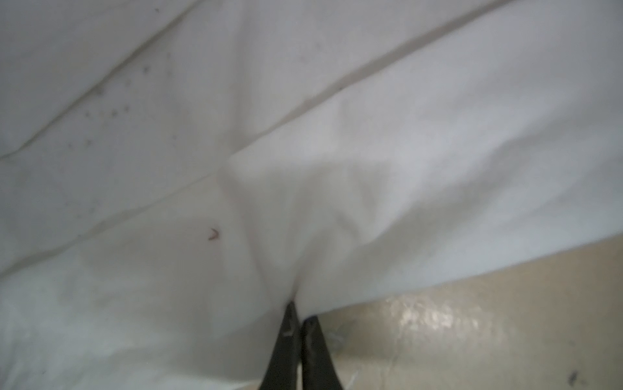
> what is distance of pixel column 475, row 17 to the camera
About 2.8 inches from the camera.
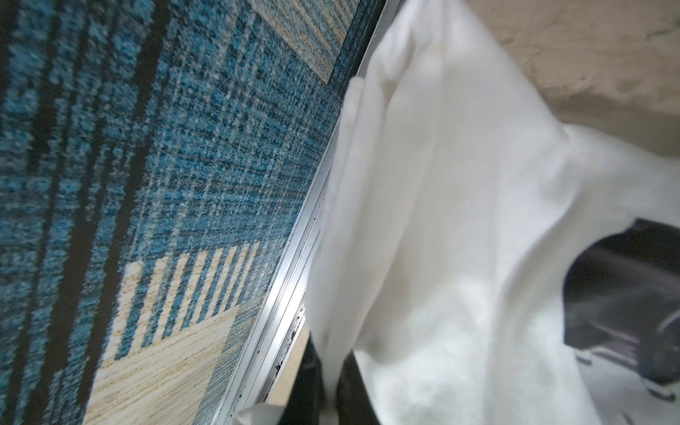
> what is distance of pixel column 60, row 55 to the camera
About 3.1 inches from the camera.
